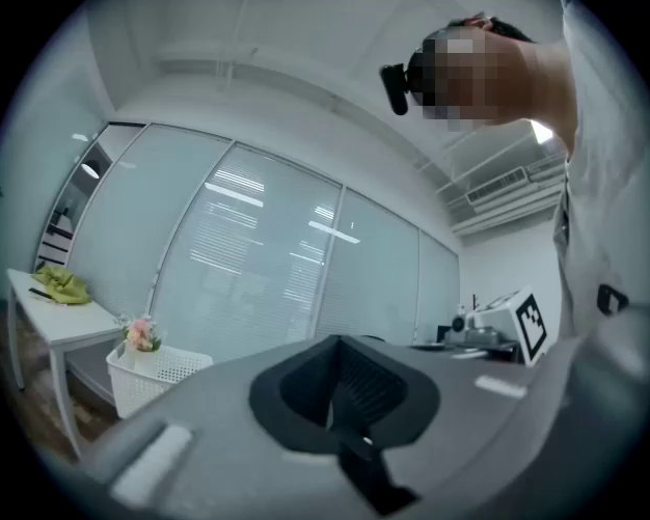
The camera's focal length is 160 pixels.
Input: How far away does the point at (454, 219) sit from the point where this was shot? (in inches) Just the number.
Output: 89.5
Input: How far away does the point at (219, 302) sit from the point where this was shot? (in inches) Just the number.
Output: 34.4
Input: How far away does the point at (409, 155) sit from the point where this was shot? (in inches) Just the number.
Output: 74.4
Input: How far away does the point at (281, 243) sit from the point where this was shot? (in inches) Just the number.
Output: 43.6
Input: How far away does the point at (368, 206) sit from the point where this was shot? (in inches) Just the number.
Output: 58.6
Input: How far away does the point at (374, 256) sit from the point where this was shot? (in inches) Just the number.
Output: 54.9
